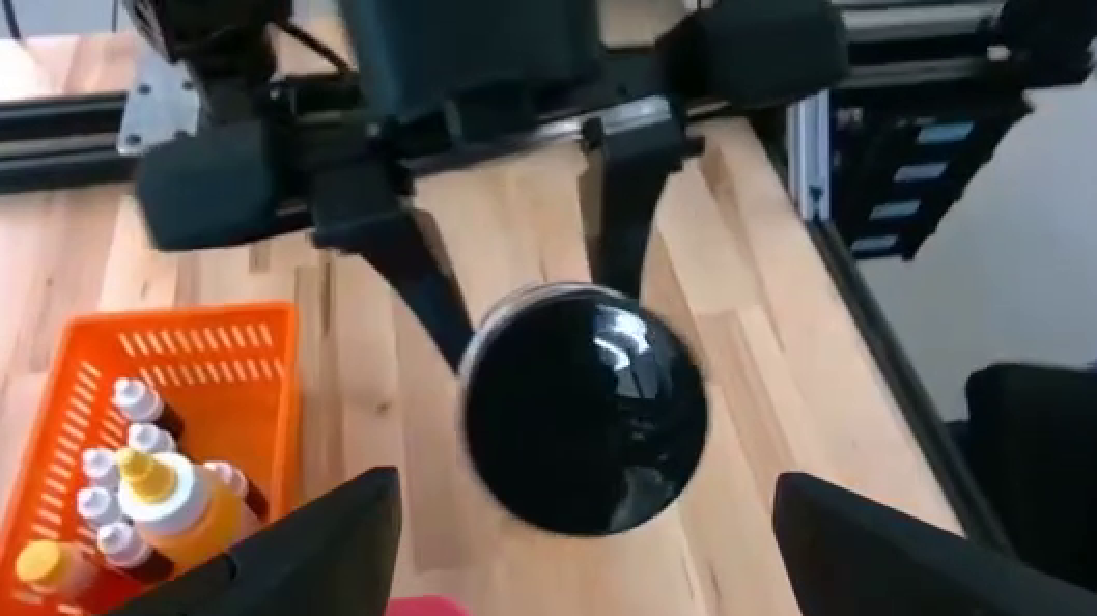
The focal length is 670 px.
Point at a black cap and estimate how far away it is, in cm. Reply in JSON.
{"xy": [587, 415], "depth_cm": 11.7}
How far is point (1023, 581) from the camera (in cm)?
6.9
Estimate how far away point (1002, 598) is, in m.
0.07
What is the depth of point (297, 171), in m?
0.17
